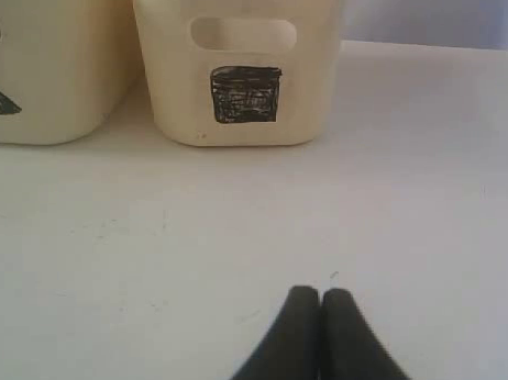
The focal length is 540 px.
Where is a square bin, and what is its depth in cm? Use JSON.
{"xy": [240, 57], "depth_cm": 43.2}
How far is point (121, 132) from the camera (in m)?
0.498
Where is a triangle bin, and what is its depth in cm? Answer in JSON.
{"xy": [35, 57], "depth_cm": 42.6}
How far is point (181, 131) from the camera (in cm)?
48.2
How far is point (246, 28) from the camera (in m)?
0.437
